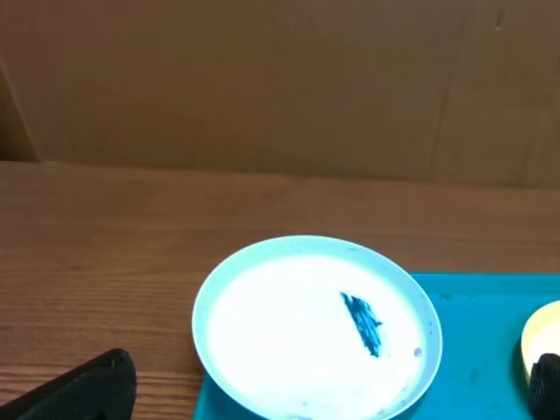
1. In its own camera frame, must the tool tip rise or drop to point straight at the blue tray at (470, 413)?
down
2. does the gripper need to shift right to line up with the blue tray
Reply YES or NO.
YES.
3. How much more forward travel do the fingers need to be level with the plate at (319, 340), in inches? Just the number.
6.7
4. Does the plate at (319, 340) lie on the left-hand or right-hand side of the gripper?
left
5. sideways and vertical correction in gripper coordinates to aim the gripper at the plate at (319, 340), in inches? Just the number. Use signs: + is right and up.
[-0.4, -5.6]
